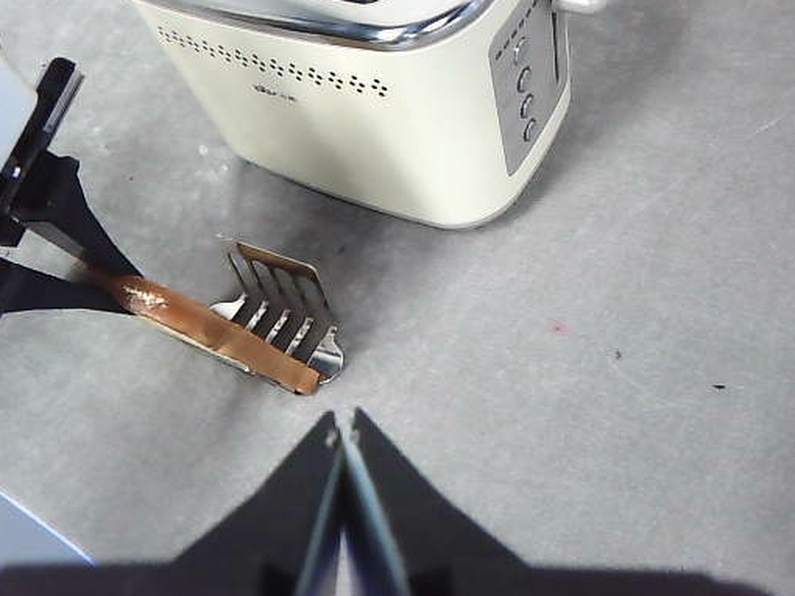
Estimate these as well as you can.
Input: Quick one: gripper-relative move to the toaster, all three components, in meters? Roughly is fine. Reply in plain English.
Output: 0.02 metres to the right, 0.05 metres up and 0.25 metres forward to reach the toaster.
